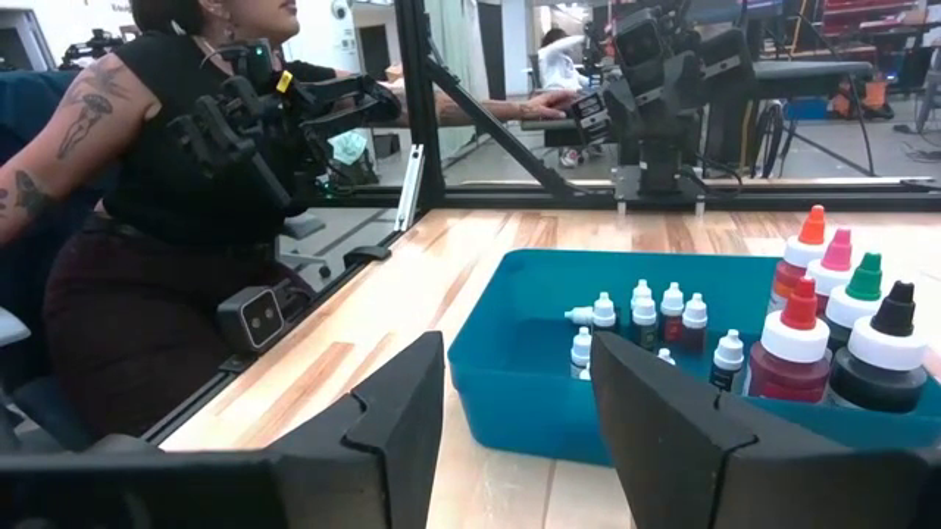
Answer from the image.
gap between jaw tips and the white cap at (893, 353), in inches? Digits only.
=> 8.6
For alignment with the food coloring bottle at (788, 366), what lateral step should the arm take, in inches? Digits only. Use signs: + is right.
=> +5.8
Forward distance along the tool axis, fingertips to the food coloring bottle at (788, 366), in inches? Digits only.
=> 4.2
